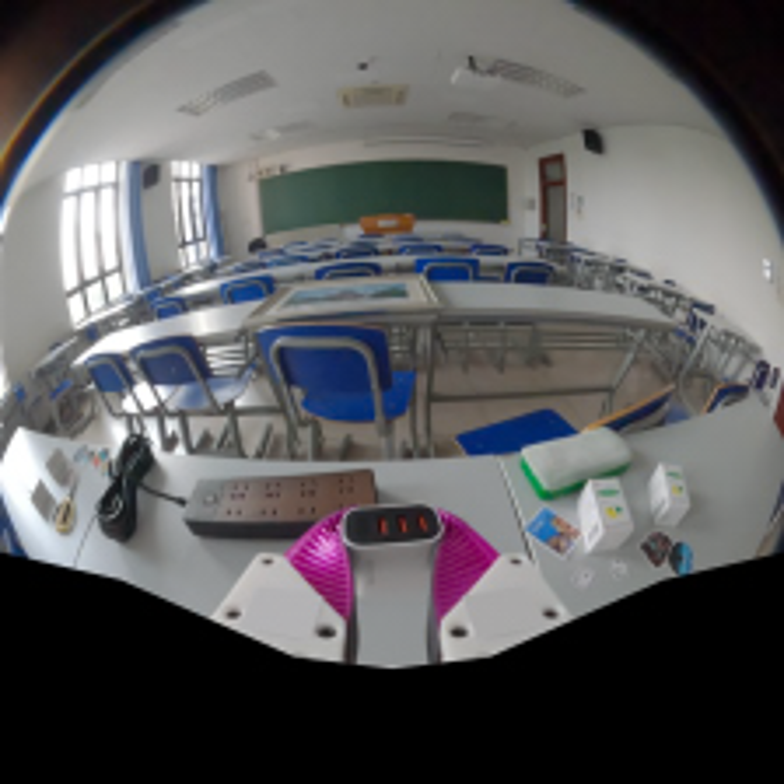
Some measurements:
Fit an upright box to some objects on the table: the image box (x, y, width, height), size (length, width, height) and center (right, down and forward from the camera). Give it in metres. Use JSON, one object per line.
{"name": "small white box", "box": [578, 480, 56, 73], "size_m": [0.069, 0.057, 0.046], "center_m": [0.231, 0.141, 0.253]}
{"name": "brown power strip", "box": [186, 469, 192, 70], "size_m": [0.221, 0.069, 0.034], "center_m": [-0.127, 0.131, 0.307]}

